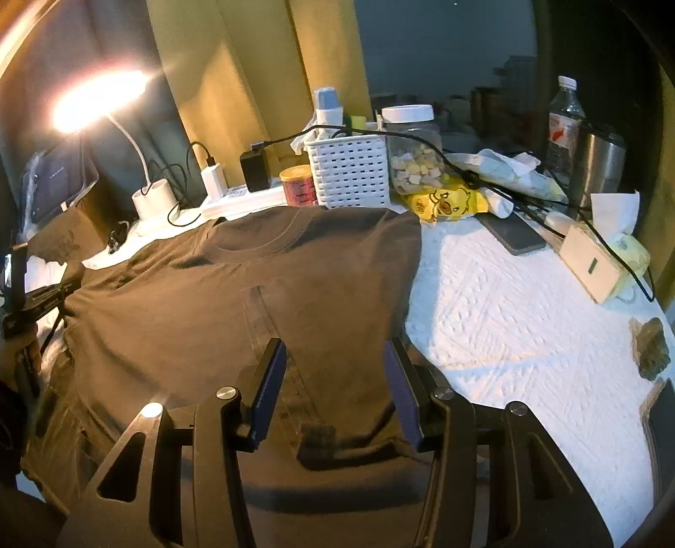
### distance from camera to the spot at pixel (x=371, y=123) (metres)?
~0.316 metres

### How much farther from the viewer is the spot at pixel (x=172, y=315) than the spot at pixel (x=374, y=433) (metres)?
~0.110 metres

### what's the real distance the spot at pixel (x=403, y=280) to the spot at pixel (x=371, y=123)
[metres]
~0.236 metres

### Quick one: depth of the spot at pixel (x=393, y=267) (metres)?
~0.236 metres

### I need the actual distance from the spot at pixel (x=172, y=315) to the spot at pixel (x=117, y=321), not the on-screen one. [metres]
~0.096 metres

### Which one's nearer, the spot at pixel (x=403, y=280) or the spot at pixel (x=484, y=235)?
the spot at pixel (x=403, y=280)

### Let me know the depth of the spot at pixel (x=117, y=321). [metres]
~0.240 metres

